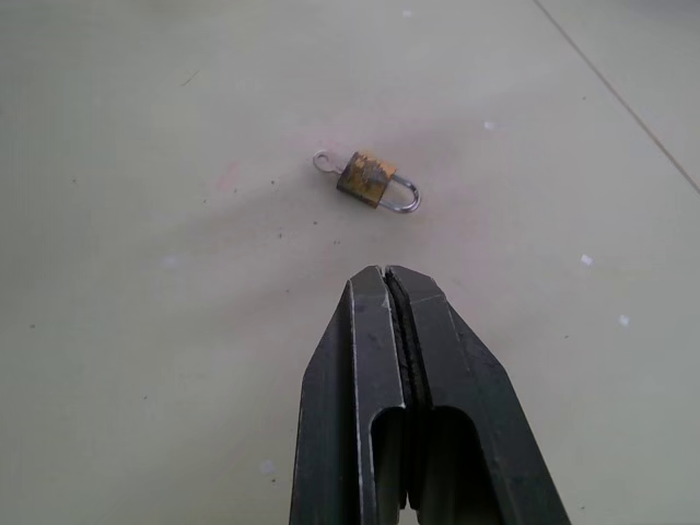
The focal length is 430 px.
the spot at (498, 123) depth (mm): 253
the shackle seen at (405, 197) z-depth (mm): 225
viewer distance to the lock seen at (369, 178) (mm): 219
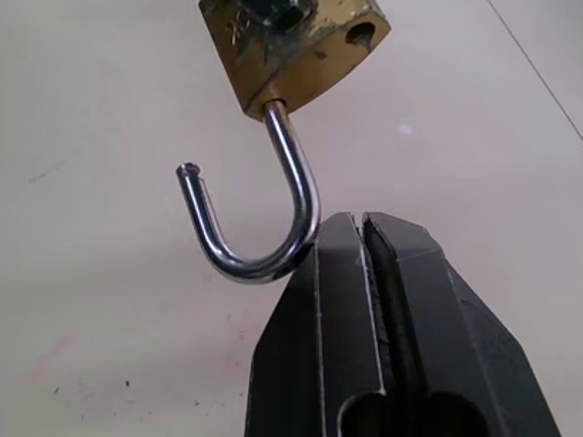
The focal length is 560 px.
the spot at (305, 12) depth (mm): 82
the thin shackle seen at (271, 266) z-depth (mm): 80
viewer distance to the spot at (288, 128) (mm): 90
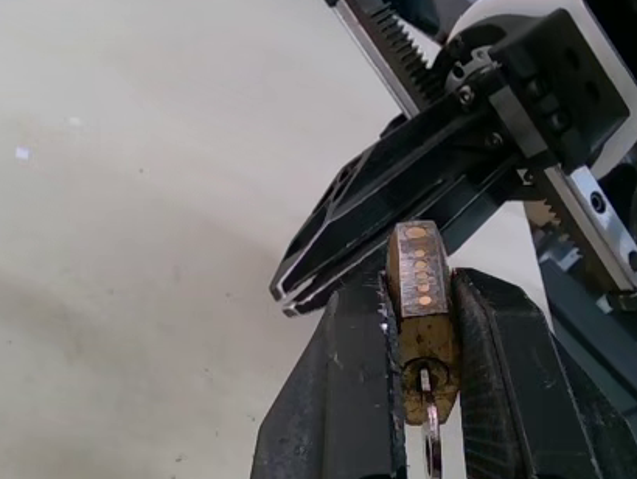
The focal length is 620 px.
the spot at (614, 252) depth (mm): 147
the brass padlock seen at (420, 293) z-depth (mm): 94
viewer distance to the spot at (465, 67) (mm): 158
